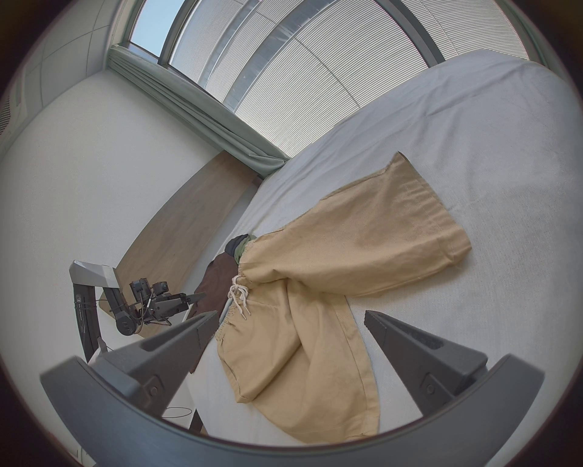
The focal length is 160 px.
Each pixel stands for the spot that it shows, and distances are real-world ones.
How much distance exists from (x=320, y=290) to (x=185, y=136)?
1.565 m

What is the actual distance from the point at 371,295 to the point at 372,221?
104 mm

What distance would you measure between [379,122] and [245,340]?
727 mm

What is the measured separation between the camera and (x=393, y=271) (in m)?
0.137

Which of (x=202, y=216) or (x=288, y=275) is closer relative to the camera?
(x=288, y=275)

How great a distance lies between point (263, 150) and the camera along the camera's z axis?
1.194 metres

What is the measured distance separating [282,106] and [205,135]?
0.671 meters

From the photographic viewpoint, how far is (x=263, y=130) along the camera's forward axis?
3.699 ft

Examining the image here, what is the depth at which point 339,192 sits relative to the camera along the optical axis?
320 millimetres

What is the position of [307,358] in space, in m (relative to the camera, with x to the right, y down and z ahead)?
(0.021, 0.154, 0.163)

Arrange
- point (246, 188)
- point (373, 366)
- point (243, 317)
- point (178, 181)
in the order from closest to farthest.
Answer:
point (373, 366) < point (243, 317) < point (178, 181) < point (246, 188)

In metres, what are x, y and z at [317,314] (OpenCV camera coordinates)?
(0.036, 0.104, 0.190)

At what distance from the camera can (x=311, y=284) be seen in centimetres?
20.7

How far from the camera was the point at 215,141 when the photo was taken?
1099 millimetres

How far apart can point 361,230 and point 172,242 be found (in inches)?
40.80

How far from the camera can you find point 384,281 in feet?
0.466

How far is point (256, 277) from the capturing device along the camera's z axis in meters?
0.317

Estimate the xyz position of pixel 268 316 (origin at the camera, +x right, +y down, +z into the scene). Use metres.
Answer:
(-0.039, 0.146, 0.259)

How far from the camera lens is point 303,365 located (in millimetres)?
160

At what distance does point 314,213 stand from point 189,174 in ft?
3.824

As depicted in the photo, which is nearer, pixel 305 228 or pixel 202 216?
pixel 305 228

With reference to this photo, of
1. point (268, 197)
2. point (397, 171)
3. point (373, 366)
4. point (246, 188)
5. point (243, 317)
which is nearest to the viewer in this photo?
point (373, 366)

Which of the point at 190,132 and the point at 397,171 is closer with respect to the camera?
the point at 397,171
